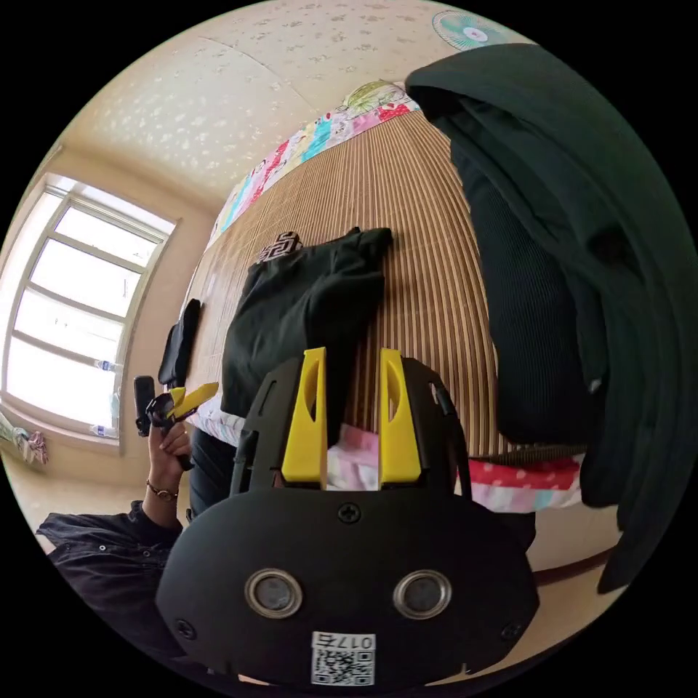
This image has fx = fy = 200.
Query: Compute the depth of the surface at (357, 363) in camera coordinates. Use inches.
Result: around 8.3 inches
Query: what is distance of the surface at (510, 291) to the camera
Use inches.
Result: around 4.1 inches
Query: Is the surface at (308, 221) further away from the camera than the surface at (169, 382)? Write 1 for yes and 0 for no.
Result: 0
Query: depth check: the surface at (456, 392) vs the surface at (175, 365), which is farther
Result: the surface at (175, 365)
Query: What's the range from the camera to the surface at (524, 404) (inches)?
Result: around 3.4 inches
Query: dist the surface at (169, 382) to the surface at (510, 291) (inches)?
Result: around 36.5 inches
